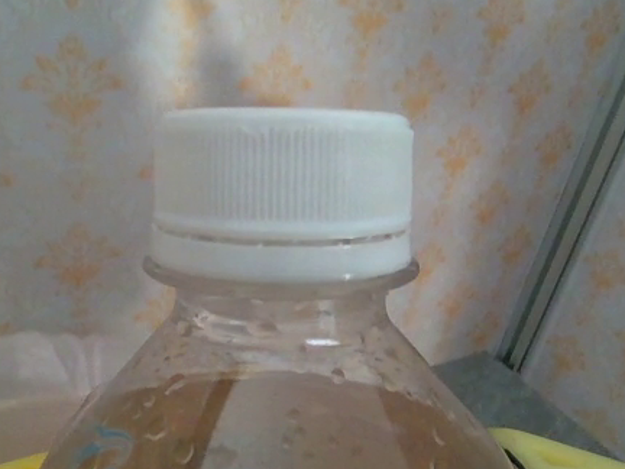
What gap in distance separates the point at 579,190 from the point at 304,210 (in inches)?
26.67

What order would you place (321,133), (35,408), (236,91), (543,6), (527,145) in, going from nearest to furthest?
(321,133), (35,408), (236,91), (543,6), (527,145)

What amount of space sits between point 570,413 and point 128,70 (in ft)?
2.237

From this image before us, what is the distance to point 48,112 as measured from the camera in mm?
340

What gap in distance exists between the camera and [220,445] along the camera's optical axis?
0.062 metres

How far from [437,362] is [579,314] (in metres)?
0.183

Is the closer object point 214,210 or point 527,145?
point 214,210

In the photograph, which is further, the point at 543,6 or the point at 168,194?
the point at 543,6

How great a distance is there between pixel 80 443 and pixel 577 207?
0.699m

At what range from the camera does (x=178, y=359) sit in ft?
0.248

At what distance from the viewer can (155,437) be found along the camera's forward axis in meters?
0.065

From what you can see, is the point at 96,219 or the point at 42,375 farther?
the point at 96,219

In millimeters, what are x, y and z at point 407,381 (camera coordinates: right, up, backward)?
(13, -20, -76)

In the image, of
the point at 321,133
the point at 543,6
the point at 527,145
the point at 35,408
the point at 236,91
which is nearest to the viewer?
the point at 321,133

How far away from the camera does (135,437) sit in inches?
2.61

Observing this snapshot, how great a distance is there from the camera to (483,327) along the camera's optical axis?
2.451ft

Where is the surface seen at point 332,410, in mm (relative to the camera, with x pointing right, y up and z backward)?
(2, -21, -68)

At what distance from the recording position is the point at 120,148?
1.230 feet

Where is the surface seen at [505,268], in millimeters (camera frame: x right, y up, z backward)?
(233, -42, -705)

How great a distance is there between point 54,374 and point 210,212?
5.23 inches

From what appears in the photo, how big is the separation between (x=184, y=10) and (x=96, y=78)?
7.0 cm

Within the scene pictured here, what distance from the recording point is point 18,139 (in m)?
0.337

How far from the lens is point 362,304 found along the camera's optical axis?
0.264 ft
